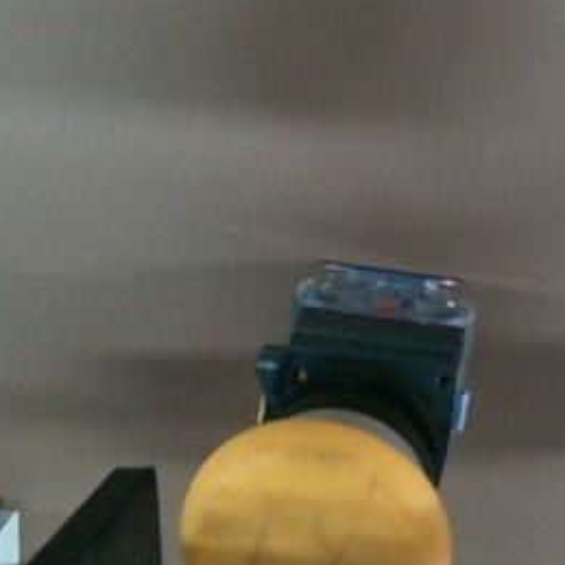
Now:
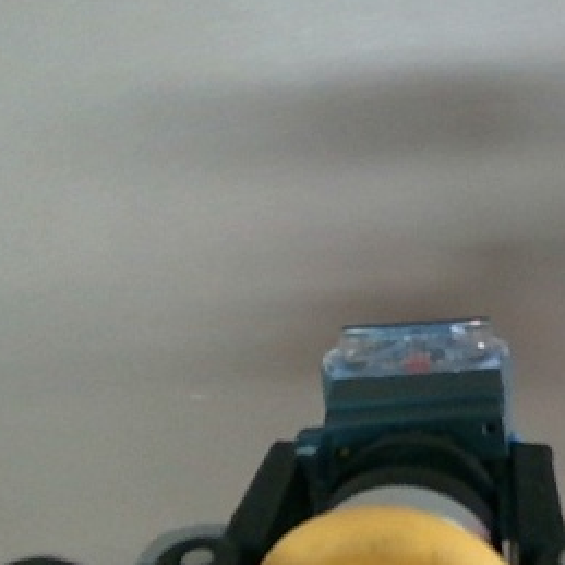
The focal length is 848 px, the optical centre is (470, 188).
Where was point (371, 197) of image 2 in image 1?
out of view
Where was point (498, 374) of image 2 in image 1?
moved
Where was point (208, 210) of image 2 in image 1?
out of view
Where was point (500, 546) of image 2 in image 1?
moved
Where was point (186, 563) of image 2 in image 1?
on the gripper
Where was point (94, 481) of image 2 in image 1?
hidden
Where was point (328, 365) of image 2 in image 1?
moved
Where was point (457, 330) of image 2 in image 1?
moved
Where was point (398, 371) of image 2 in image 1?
moved
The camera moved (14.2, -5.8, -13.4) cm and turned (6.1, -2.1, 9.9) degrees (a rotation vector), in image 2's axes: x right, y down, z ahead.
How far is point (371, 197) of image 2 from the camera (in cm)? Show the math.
In image 1: out of view, so can't triangulate
Depth ≈ 30.7 cm
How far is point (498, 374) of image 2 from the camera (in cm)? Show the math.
In image 1: it moved, so can't triangulate
Depth ≈ 15.7 cm
